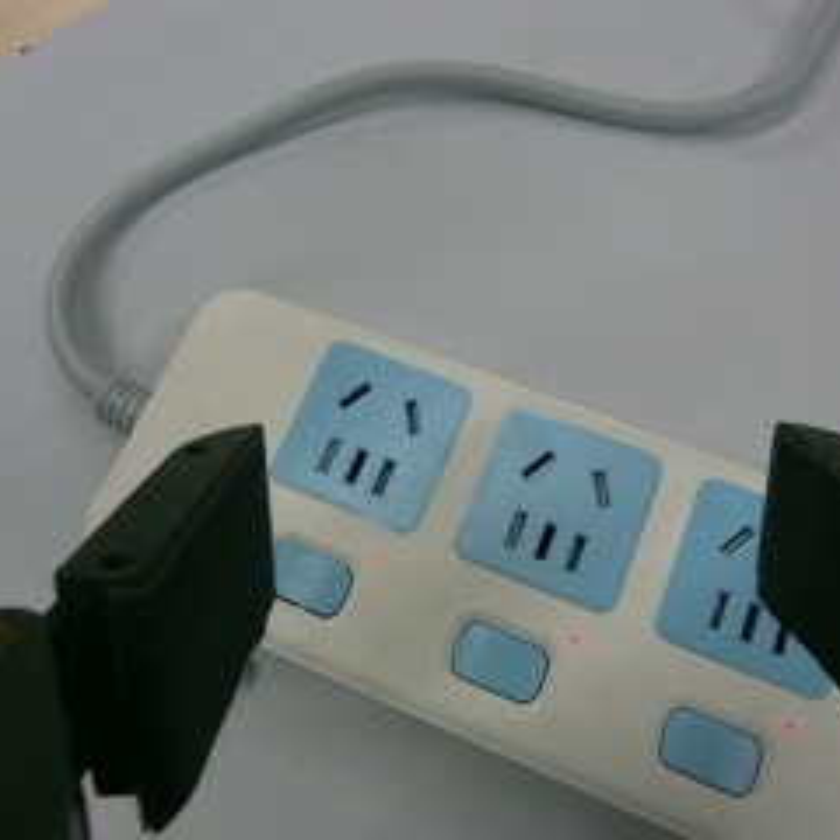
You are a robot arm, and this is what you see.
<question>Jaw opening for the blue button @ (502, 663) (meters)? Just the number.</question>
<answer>0.010</answer>
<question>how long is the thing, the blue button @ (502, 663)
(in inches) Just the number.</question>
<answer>0.7</answer>
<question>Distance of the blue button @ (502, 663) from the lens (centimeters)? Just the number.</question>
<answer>14.6</answer>
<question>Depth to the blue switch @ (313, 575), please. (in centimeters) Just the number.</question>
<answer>15.3</answer>
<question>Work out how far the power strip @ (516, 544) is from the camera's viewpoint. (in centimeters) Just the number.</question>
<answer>15.2</answer>
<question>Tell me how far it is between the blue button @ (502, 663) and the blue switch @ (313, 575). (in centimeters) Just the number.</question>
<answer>4.1</answer>
